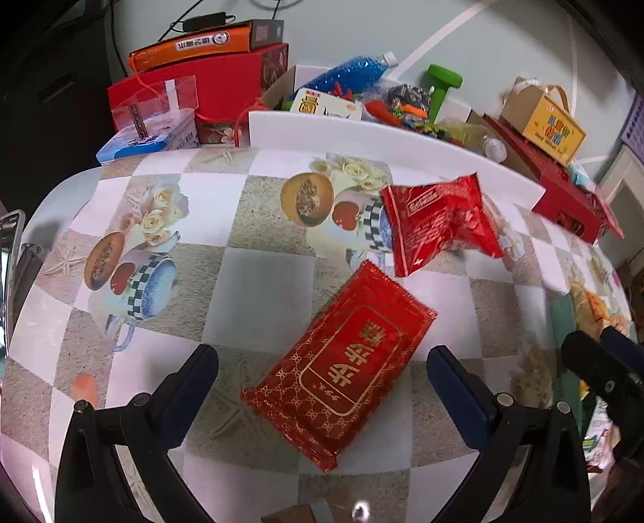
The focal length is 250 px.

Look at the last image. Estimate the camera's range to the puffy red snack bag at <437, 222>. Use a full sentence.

The picture puts the puffy red snack bag at <437, 222> at a depth of 14.1 centimeters.

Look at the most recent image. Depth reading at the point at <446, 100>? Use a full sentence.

The point at <446, 100> lies at roughly 39.1 centimeters from the camera.

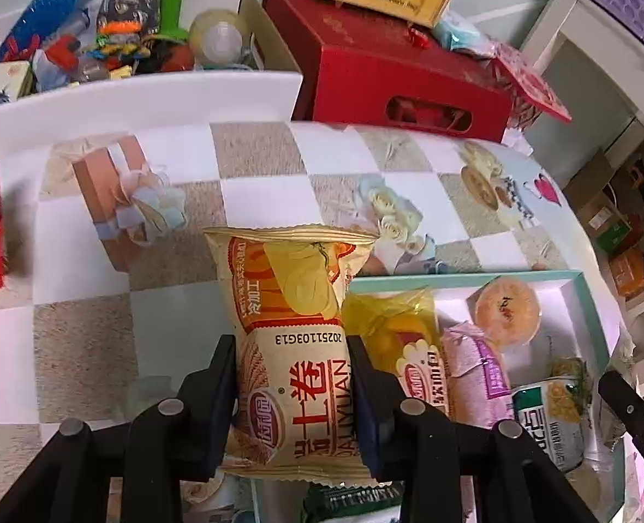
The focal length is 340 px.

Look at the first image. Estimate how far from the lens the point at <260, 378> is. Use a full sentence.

Relative to the camera, the point at <260, 378> sits at a depth of 12.2 centimeters.

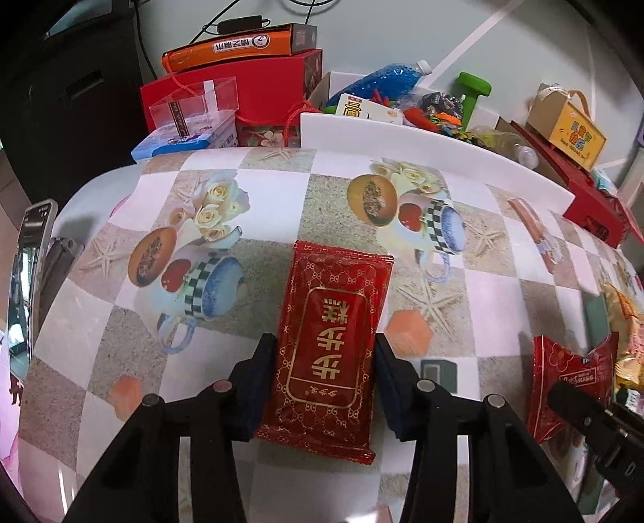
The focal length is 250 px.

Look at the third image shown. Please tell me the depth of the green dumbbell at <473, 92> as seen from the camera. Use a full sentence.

The range from the camera to the green dumbbell at <473, 92> is 32.4 centimeters.

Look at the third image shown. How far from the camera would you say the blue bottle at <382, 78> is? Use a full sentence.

The blue bottle at <382, 78> appears at a camera distance of 33.2 centimeters.

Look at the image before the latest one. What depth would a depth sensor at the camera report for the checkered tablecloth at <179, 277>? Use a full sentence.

The checkered tablecloth at <179, 277> appears at a camera distance of 17.1 centimeters.

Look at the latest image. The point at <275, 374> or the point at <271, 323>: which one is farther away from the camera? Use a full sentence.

Of the point at <275, 374> and the point at <271, 323>, the more remote from the camera is the point at <271, 323>.

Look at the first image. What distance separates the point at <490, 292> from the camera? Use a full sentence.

The point at <490, 292> sits 17.0 centimeters from the camera.

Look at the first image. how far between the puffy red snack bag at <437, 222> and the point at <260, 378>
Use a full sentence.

The distance of the puffy red snack bag at <437, 222> from the point at <260, 378> is about 13.9 centimeters.

